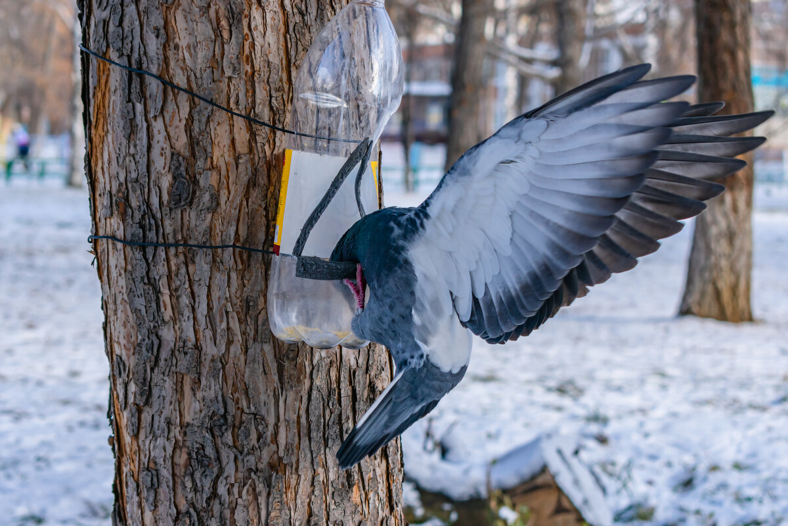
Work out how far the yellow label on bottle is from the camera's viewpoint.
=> 78.9 centimeters.
